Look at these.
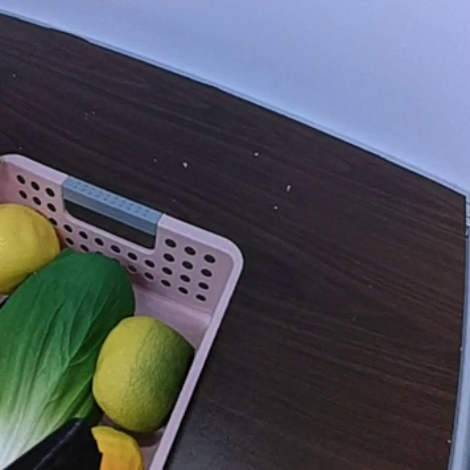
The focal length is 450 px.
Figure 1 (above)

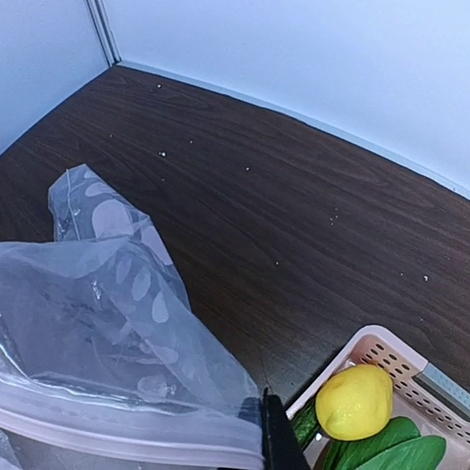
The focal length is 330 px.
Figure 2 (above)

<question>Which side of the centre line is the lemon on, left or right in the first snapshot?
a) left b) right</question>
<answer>a)</answer>
